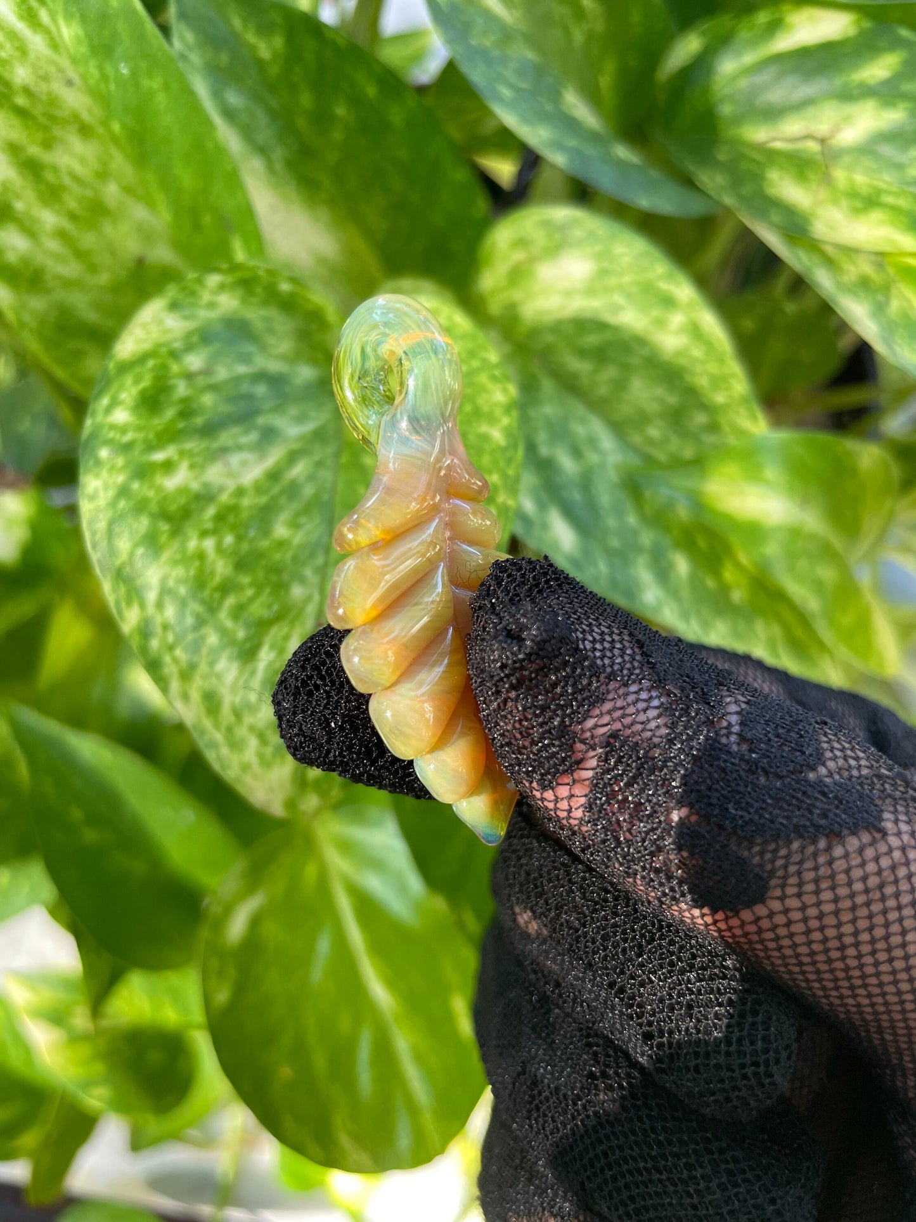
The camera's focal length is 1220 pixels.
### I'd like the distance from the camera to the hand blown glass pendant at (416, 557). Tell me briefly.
It's 117 mm away.

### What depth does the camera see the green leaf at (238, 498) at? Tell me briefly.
Roughly 138 mm.

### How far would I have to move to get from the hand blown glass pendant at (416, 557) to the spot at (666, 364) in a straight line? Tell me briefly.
Approximately 72 mm.

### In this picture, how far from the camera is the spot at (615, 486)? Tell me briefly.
175 mm.

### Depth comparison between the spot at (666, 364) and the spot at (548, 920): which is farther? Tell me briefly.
My answer is the spot at (666, 364).

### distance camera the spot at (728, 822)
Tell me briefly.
The spot at (728, 822) sits about 107 mm away.

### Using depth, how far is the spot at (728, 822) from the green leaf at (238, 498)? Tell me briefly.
Roughly 66 mm.

